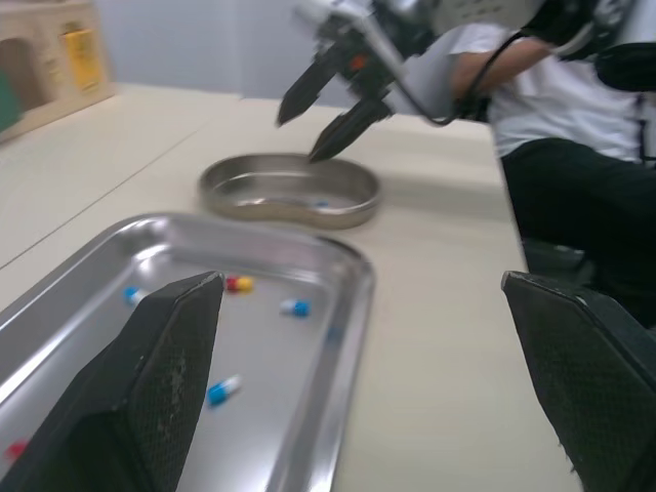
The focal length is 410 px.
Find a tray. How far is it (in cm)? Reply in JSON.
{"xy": [333, 194], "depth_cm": 39.9}
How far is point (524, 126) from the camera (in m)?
0.979
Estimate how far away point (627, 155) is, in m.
0.951
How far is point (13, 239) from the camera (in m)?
0.328
